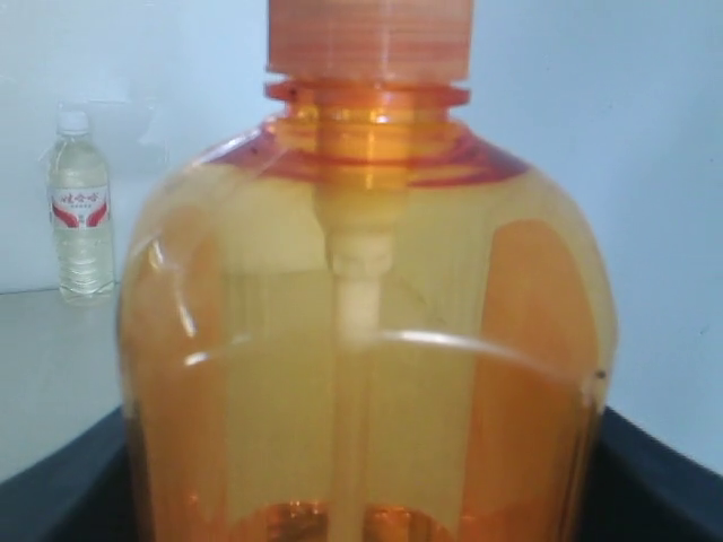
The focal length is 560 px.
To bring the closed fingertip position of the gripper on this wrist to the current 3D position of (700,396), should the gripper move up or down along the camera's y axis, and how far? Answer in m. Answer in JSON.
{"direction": "down", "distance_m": 0.073}

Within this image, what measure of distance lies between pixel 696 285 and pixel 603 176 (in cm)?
11.3

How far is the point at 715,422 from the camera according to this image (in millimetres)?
393

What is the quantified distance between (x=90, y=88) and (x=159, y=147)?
0.094 metres

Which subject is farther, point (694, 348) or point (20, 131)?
point (20, 131)

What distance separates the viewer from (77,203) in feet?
2.089

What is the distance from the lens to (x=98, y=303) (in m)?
0.704

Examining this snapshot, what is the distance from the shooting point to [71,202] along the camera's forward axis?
2.081 feet

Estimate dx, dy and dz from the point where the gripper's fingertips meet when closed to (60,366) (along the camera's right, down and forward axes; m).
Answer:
(-0.308, 0.088, 0.460)

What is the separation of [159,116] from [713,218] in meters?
0.558

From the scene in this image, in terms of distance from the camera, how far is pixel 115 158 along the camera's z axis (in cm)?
66.6

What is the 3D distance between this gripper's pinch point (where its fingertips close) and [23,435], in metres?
0.481

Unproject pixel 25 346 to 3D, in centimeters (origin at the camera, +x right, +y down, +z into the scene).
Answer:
(-36.1, 10.3, 60.6)

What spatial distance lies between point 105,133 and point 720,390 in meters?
0.645

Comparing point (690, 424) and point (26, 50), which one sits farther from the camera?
point (26, 50)

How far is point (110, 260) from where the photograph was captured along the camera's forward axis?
70.9 centimetres

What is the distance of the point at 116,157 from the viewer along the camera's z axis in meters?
0.667

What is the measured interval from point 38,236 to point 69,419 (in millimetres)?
278

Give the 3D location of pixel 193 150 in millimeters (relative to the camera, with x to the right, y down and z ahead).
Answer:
(-200, -120, 674)

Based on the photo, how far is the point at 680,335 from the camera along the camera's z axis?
0.414m

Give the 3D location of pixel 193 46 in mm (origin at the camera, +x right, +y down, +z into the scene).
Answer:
(-180, -220, 607)

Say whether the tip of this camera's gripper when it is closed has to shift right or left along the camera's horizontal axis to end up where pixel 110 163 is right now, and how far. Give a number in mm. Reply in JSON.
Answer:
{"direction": "left", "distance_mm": 295}

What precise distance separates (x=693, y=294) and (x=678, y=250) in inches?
1.30

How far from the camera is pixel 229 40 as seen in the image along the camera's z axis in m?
0.604
